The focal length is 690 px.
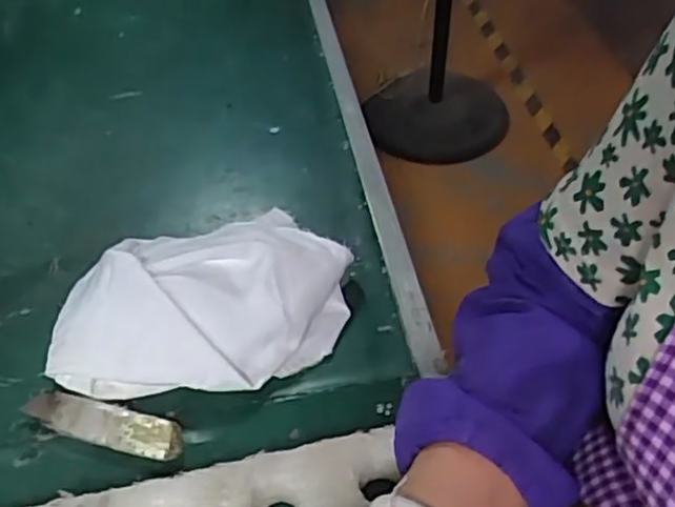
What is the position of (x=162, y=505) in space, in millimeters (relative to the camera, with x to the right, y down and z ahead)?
(-98, 142, 385)

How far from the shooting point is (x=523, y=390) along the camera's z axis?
33.9 cm

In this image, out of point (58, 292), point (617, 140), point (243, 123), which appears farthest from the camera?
point (243, 123)

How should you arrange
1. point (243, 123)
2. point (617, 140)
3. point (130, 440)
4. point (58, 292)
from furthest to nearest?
1. point (243, 123)
2. point (58, 292)
3. point (130, 440)
4. point (617, 140)

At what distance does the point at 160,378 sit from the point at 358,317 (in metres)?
0.15

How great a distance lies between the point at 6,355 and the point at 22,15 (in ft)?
1.69

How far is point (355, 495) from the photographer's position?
38.0 cm

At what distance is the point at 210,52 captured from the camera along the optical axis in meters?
0.78

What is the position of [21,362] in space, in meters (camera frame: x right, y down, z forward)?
(-0.226, 0.078, 0.489)

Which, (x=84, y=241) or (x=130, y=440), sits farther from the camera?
(x=84, y=241)

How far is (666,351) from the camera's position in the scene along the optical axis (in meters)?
0.28

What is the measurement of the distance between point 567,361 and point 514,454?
0.206ft

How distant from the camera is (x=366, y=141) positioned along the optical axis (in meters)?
0.65

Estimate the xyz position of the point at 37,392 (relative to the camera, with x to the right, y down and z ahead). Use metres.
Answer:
(-0.205, 0.095, 0.469)

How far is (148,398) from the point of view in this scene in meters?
0.46

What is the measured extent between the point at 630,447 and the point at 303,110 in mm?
485

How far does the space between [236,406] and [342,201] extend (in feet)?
0.71

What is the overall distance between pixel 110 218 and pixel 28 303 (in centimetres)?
10.1

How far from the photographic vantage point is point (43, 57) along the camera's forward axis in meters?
0.76

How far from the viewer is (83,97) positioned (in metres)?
0.72

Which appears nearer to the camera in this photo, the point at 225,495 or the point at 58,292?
the point at 225,495

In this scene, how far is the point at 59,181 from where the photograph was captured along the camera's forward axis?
0.62m

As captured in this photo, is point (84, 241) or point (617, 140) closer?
point (617, 140)
